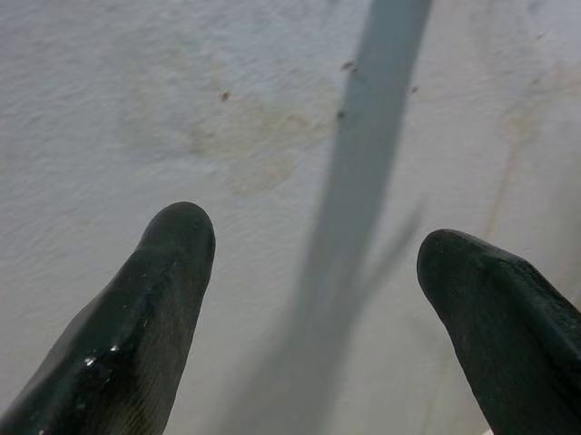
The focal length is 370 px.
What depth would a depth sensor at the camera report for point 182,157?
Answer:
around 0.173m
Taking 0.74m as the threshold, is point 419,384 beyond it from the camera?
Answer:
no
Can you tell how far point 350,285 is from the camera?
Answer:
around 0.282m
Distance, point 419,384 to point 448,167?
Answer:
around 0.297m
